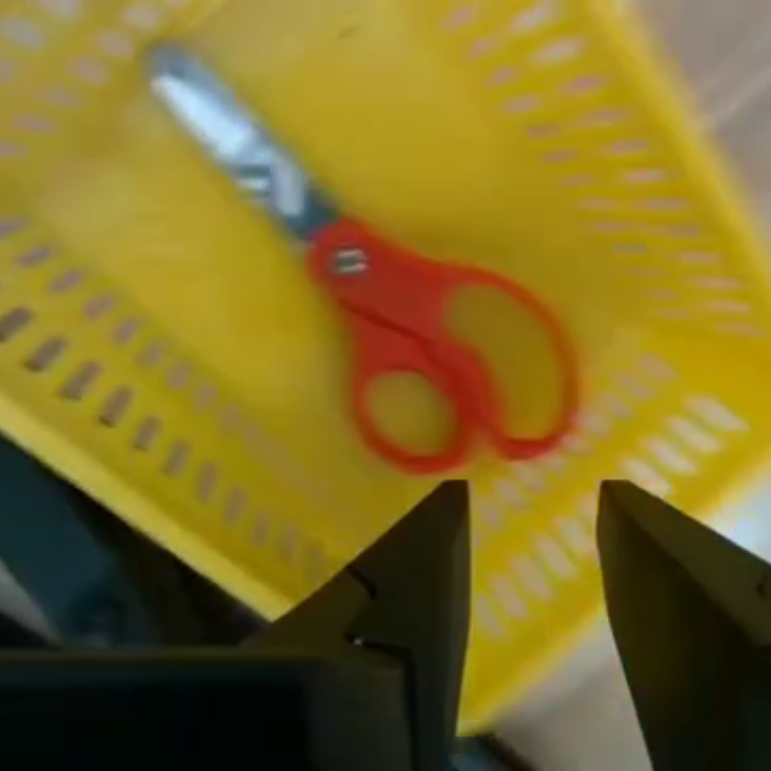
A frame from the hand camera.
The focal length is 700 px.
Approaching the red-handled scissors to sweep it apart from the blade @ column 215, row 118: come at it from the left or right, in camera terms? left
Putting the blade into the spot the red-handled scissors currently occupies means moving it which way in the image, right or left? right
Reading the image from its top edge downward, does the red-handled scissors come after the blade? yes
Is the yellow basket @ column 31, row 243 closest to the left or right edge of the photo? left
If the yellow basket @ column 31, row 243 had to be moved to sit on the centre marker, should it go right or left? right
